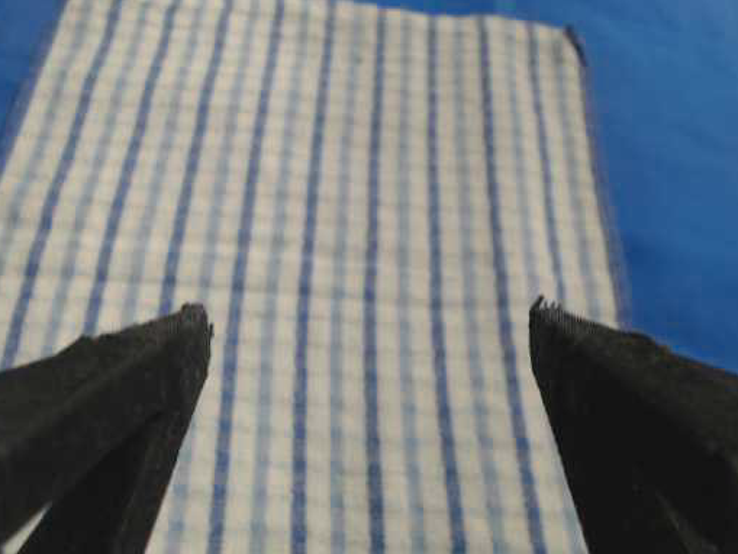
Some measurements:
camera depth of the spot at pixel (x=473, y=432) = 320mm
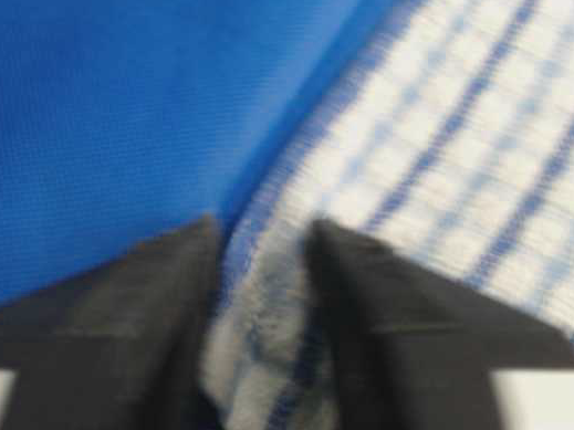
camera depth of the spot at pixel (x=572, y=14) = 159mm
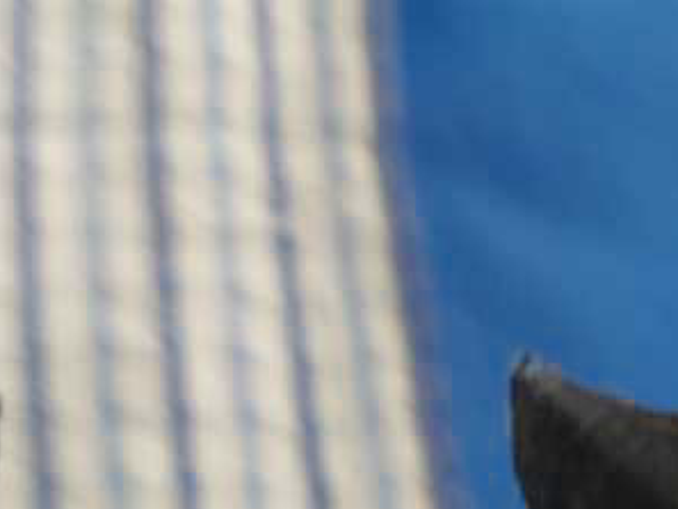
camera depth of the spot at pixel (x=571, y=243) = 310mm
